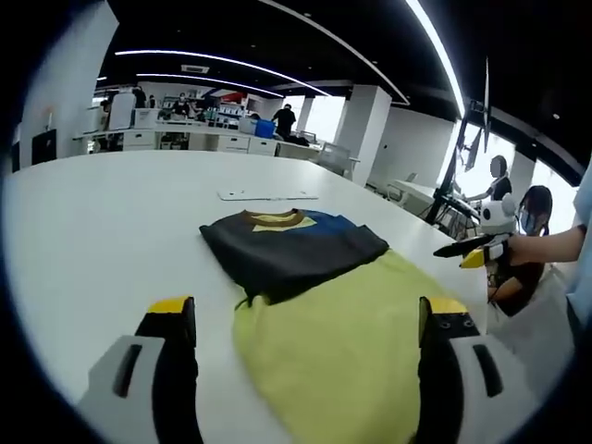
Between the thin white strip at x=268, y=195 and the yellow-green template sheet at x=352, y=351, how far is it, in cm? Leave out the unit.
42.7
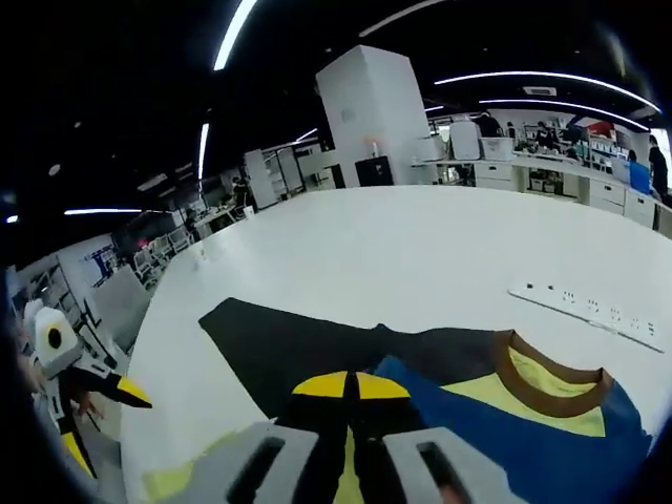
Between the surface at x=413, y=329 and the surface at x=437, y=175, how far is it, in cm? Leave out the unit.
285.1
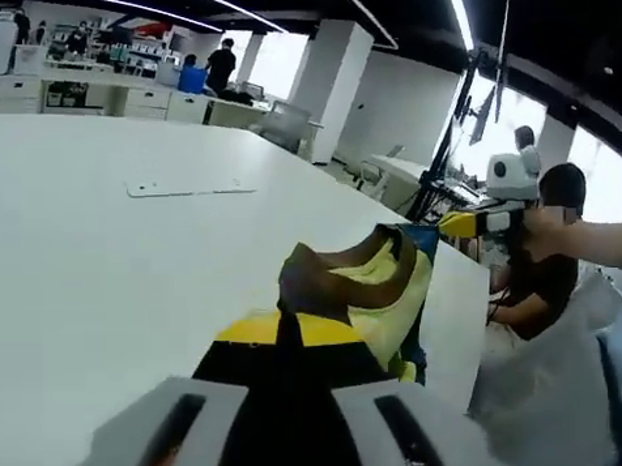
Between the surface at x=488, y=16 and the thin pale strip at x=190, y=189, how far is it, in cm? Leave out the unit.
347.3
